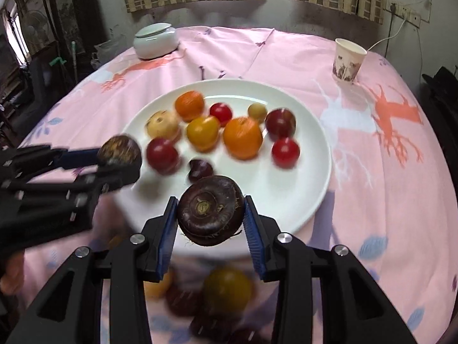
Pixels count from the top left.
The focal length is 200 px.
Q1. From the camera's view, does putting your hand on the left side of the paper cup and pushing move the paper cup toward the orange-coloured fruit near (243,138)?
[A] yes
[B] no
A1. [B] no

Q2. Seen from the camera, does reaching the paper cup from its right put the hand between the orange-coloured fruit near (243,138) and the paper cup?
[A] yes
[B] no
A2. [B] no

